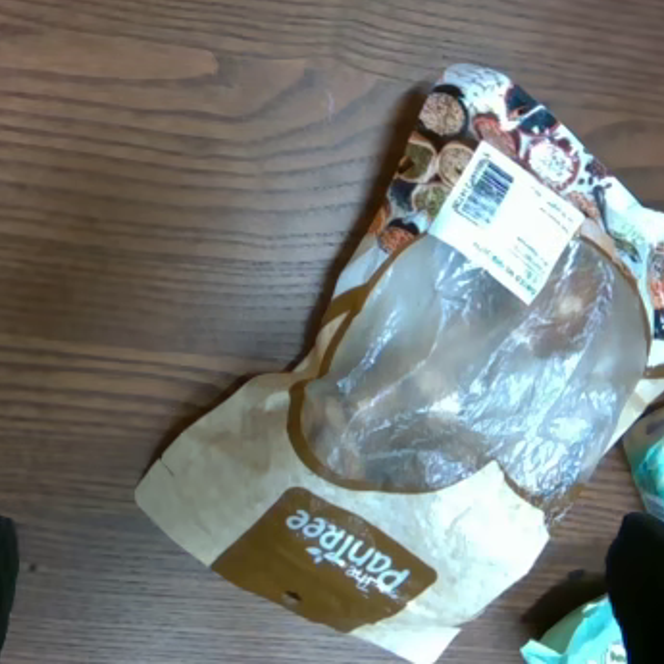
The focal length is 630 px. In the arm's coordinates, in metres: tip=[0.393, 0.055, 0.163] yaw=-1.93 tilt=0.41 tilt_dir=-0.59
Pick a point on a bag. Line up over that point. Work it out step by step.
Bag: pixel (459, 395)
Spot straight below the gripper: (264, 378)
Offset right in the image ≈ 0.066 m
Offset up in the image ≈ 0.000 m
Image right, in the arm's axes = (cos(yaw), sin(yaw)) = (cos(-1.93), sin(-1.93)) = (-0.352, -0.936)
Image up, in the arm's axes = (-sin(yaw), cos(yaw)) = (0.936, -0.352)
Move = offset right × image right + offset up × image up = 0.066 × (-0.352, -0.936) + 0.000 × (0.936, -0.352) = (-0.023, -0.062) m
New position = tip + move = (0.393, 0.055) + (-0.023, -0.062) = (0.370, -0.007) m
Distance to move = √((-0.023)² + (-0.062)²) = 0.066 m
Already lined up (within 0.02 m)? 0.066 ≥ 0.02, so no
